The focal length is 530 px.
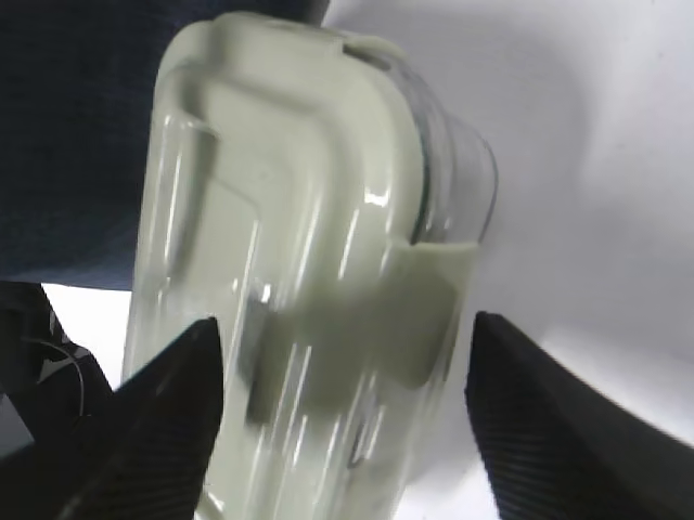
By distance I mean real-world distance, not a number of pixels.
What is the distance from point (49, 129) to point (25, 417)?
387mm

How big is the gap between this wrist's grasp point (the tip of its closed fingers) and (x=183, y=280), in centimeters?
4.8

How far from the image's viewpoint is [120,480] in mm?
68

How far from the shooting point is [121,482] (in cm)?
6.8

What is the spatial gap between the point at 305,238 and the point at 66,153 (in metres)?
0.114

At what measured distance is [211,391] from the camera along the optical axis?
0.360ft

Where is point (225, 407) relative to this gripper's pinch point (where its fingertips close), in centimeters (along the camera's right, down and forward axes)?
(-2.9, 1.6, 0.9)

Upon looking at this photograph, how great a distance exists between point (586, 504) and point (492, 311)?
0.086 meters

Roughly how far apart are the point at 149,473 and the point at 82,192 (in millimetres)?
132

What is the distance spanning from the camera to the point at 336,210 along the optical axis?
10.0cm

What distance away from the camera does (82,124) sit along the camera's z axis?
174 millimetres

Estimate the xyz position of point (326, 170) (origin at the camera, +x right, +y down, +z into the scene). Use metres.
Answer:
(-0.004, -0.013, 0.100)

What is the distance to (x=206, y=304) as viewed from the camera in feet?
0.440

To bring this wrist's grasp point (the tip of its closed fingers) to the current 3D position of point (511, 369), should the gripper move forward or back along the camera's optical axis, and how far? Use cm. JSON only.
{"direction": "back", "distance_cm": 2.6}

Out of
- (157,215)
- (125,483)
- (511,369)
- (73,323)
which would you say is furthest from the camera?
(73,323)

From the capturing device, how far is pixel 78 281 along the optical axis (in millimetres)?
215

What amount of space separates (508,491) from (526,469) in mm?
12

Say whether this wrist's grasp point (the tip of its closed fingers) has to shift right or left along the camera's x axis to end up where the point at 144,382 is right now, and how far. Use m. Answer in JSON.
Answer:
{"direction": "left", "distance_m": 0.032}

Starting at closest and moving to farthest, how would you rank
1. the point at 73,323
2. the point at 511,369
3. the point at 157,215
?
the point at 511,369, the point at 157,215, the point at 73,323

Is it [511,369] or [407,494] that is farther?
[407,494]

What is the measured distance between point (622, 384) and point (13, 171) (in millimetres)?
184

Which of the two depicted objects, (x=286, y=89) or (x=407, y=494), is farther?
(x=407, y=494)

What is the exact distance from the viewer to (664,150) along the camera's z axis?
11.9 cm

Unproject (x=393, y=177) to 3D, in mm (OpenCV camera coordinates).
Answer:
(8, -11, 96)

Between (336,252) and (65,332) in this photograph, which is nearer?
(336,252)

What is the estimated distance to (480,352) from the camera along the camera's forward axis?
10.9cm

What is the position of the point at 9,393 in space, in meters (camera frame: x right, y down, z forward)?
(-0.293, 0.132, 0.461)
